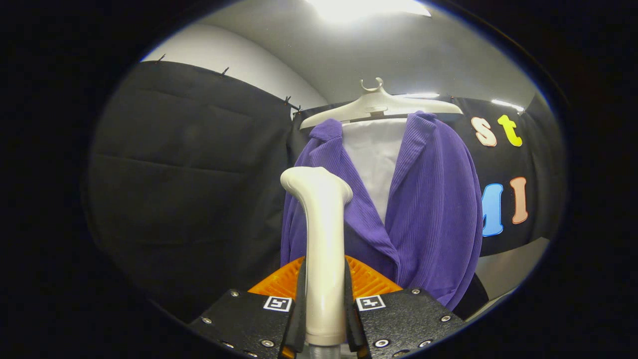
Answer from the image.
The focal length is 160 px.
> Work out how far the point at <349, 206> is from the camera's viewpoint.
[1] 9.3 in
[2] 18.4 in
[1]
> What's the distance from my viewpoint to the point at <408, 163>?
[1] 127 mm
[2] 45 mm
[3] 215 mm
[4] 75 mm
[3]
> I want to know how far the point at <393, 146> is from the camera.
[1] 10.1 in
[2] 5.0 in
[1]
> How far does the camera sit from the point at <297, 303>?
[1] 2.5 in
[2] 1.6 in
[1]
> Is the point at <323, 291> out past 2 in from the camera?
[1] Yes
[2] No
[1]
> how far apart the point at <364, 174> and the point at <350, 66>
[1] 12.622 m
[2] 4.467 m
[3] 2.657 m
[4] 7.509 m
[3]
